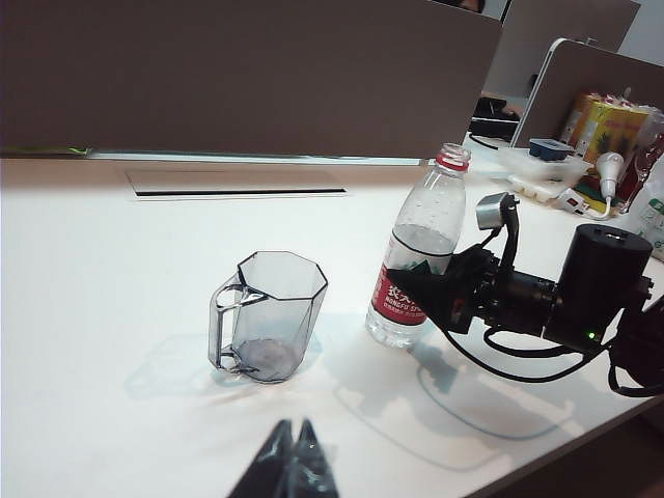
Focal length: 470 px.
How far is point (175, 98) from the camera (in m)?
0.807
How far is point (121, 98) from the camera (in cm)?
76.8
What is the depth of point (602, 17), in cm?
167.1
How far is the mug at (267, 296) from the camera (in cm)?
44.4
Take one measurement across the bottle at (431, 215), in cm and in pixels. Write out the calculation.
Actual span: about 23.1 cm
Endpoints: (385, 343), (457, 145)
Span in pixels = sqrt((457 - 385)^2 + (343 - 145)^2) = 211 px
